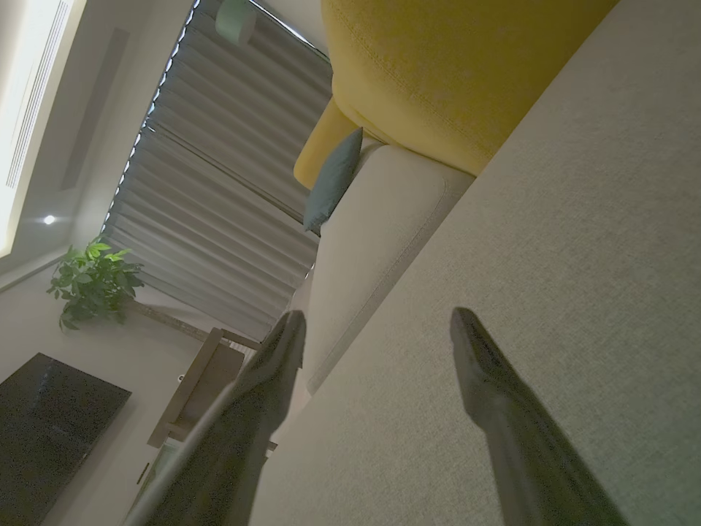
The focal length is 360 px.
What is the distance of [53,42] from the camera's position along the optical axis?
2.666m

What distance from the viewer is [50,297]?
330.7 cm

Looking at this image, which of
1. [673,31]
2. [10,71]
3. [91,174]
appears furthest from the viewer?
[91,174]

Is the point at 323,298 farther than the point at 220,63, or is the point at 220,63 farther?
the point at 220,63

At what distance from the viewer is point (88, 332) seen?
3.215 m

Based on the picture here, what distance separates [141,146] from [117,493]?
3.065 m

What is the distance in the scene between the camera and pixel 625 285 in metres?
0.177

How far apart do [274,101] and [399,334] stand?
369.7 cm

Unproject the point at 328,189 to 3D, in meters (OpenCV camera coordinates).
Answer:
(-0.106, -0.353, 1.789)

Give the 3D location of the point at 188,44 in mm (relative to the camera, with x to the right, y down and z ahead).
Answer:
(-1460, -1961, 3440)

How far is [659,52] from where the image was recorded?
25.2 cm

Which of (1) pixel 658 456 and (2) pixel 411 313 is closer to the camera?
(1) pixel 658 456

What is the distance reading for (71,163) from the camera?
11.558ft

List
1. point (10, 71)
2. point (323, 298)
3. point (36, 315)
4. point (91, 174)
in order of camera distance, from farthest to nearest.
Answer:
point (91, 174) > point (36, 315) > point (10, 71) > point (323, 298)

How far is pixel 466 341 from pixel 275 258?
412.9cm

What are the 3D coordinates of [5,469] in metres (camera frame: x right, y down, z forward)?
(-2.004, 1.191, 2.008)

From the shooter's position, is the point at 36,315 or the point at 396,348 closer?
the point at 396,348

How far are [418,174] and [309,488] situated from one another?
2.093ft

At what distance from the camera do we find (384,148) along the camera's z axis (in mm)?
1497

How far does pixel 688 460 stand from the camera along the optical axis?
120 mm

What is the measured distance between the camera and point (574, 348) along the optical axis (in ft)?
0.600

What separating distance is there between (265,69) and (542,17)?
3522mm

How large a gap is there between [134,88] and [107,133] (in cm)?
52.1
